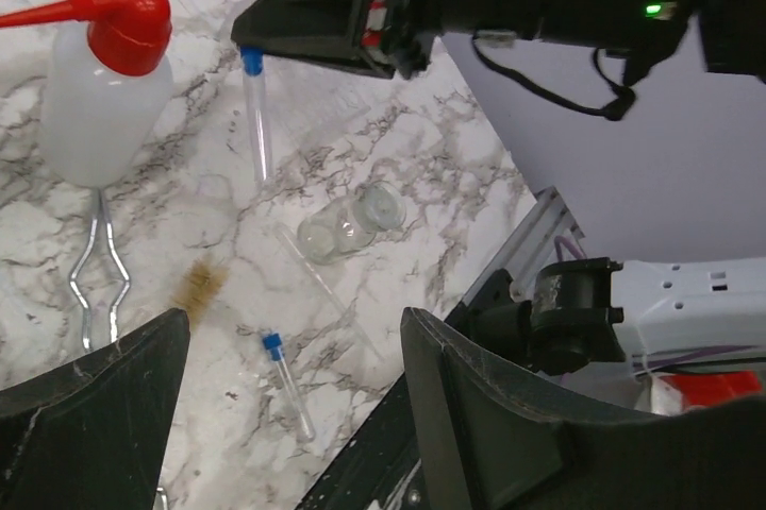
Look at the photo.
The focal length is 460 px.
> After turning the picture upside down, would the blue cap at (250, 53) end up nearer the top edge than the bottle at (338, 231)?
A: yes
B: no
B
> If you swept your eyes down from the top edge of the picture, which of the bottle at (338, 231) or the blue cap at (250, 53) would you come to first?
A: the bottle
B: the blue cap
B
